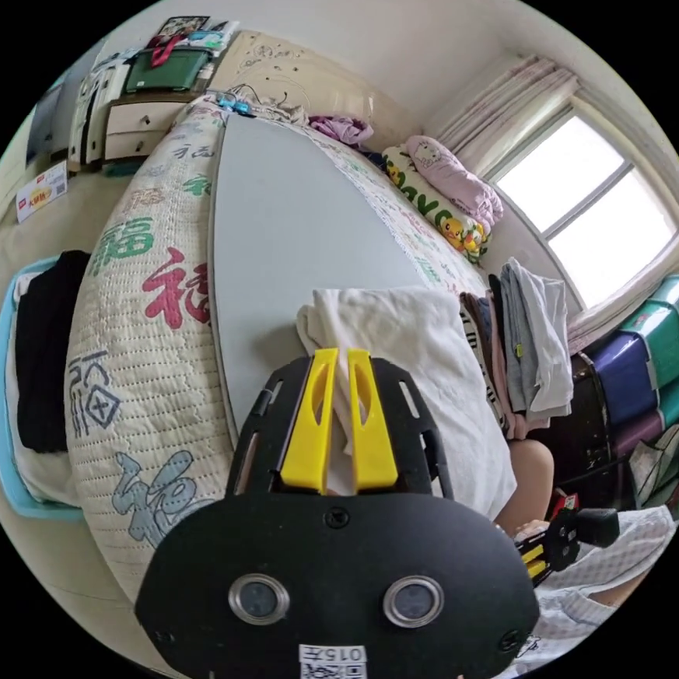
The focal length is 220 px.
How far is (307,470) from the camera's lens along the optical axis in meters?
0.06

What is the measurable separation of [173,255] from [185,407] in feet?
0.60

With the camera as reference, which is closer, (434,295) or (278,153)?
(434,295)

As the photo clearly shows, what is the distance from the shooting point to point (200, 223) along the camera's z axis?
0.837ft

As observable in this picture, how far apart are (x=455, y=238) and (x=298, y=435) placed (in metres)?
1.45

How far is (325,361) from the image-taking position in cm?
11.1

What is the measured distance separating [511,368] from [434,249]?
569mm

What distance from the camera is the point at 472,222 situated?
1.06 metres

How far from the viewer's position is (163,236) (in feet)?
0.68

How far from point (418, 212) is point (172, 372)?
4.543 feet

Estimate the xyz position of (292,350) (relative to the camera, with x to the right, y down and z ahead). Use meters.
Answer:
(-0.047, 0.011, 0.211)

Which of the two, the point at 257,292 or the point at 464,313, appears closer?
the point at 257,292

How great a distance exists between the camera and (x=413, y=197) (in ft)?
3.94

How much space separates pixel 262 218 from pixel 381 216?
1.516 ft

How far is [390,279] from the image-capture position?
39.1cm

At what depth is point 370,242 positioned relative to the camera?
0.45 m

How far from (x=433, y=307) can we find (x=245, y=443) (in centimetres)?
25.5

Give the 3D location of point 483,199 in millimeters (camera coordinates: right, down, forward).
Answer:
(842, -831, 960)

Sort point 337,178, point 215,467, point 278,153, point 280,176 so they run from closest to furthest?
1. point 215,467
2. point 280,176
3. point 278,153
4. point 337,178

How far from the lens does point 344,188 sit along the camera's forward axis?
58.7 cm

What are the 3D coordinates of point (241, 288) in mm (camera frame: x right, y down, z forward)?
(-106, -55, 219)

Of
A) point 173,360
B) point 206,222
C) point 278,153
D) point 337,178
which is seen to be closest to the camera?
point 173,360

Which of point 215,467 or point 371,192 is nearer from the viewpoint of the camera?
point 215,467
